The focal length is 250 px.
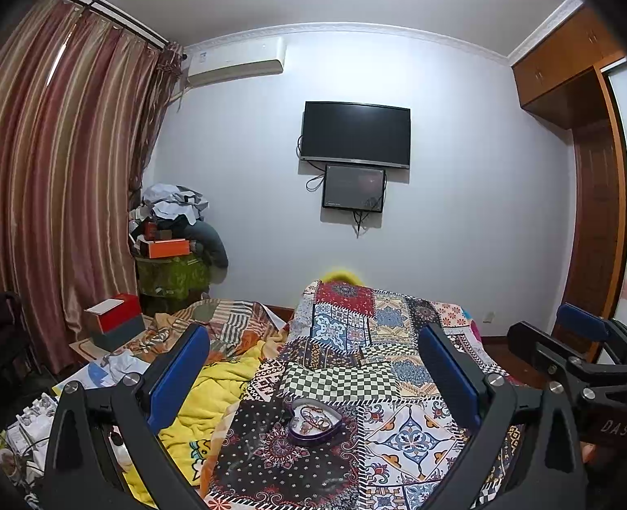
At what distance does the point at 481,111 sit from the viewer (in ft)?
4.50

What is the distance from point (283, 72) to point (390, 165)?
3.581 ft

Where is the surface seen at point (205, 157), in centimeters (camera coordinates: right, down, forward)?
(-84.5, -76.1, 174.2)

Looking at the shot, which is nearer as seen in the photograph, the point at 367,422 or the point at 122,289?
the point at 367,422

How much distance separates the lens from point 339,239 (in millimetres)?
1711

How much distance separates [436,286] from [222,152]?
6.168 feet

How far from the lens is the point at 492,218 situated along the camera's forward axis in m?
1.51

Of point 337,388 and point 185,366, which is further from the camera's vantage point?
point 337,388

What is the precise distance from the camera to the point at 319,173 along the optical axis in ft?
5.41

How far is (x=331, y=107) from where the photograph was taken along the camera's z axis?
1496 millimetres

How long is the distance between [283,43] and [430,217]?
1743 mm

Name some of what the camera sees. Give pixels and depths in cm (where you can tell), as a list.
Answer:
- wooden wardrobe [590, 163]
- crumpled yellow blanket [215, 395]: 47.8 cm
- wall television [356, 134]: 150.4 cm
- purple heart-shaped tin [314, 424]: 37.2 cm
- patchwork bedspread [402, 437]: 35.9 cm

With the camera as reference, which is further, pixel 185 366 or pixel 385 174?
pixel 385 174

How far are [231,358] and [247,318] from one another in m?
0.32

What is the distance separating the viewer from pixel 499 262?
61.08 inches

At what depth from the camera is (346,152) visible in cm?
153.5

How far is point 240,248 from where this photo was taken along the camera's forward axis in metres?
1.82

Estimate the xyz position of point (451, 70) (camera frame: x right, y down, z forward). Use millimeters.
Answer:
(1083, -1446, 1345)
